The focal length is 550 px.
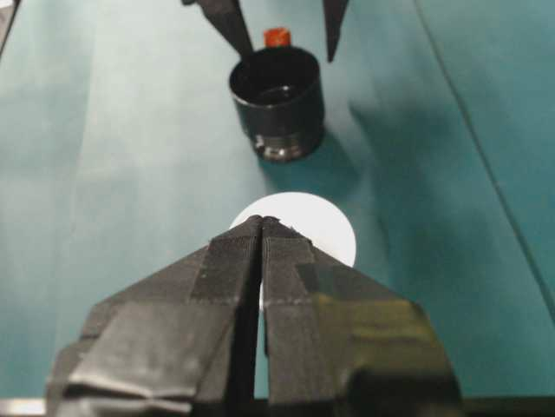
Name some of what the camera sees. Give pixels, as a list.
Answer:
- holder (277, 103)

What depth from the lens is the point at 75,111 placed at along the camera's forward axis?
0.54m

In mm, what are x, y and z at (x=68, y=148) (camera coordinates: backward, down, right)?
(-505, -80, -206)

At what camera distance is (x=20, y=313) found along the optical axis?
406 millimetres

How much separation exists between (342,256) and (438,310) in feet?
0.26

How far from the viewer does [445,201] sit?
1.312 feet

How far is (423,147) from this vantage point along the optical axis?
43.4 centimetres

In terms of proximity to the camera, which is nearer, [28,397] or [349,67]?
[28,397]

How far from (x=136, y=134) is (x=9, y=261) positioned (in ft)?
0.52

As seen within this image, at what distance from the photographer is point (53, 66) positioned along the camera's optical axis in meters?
0.59

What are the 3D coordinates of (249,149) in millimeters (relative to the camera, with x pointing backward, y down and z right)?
(-464, -72, -33)

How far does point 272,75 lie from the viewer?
45.3 centimetres

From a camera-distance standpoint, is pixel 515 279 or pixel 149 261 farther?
pixel 149 261

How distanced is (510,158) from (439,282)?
0.411ft

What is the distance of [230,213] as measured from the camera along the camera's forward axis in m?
0.43

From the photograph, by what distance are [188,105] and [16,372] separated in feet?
0.90

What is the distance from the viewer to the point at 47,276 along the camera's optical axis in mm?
422

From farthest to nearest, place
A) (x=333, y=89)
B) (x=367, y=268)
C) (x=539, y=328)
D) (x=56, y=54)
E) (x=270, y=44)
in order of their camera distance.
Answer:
(x=56, y=54)
(x=333, y=89)
(x=270, y=44)
(x=367, y=268)
(x=539, y=328)
